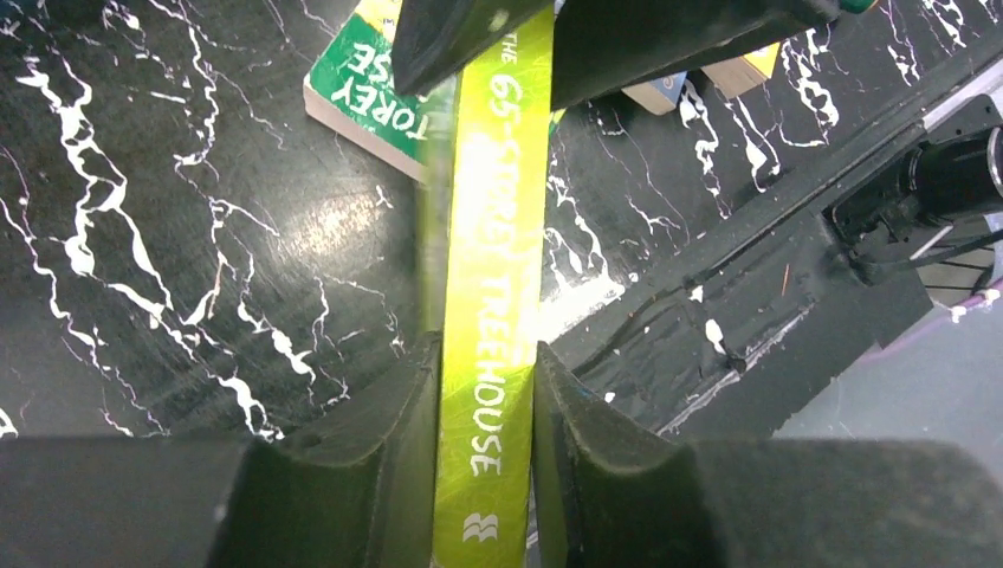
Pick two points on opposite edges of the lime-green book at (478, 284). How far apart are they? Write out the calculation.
True size ≈ 2.2 cm
Endpoints: (446, 283), (539, 288)
Apparent size = √((539 − 446)² + (288 − 283)²) = 93 px
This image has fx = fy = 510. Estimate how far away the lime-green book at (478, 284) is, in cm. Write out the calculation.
Depth = focal length × true size ÷ apparent size = 510 × 2.2 ÷ 93 = 12.1 cm
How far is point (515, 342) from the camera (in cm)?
12.2
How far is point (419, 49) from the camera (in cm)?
12.5
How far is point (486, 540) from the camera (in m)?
0.12
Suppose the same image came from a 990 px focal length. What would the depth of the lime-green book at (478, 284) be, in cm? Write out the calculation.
Depth = focal length × true size ÷ apparent size = 990 × 2.2 ÷ 93 = 23.4 cm
